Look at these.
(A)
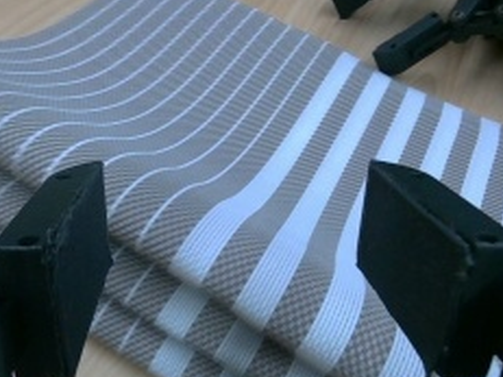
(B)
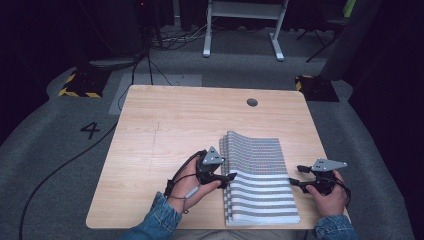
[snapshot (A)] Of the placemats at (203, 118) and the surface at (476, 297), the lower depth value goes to the surface at (476, 297).
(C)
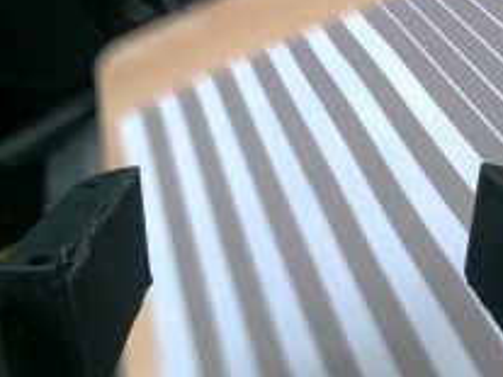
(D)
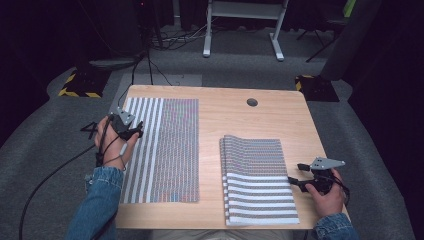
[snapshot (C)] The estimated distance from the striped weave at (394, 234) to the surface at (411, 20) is 14.8cm.
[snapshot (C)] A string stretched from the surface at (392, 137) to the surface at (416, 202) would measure 4.2cm.
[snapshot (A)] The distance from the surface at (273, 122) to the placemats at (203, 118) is 4.0cm.
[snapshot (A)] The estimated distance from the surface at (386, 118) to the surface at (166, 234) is 18.3cm.
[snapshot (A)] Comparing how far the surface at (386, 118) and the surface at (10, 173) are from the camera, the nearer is the surface at (10, 173).
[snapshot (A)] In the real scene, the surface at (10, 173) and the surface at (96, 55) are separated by 12.0cm, point to point.
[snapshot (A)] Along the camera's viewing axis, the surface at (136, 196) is 16.1cm out.
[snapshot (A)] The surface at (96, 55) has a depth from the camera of 27.7cm.
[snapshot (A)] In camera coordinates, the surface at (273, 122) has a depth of 27.3cm.
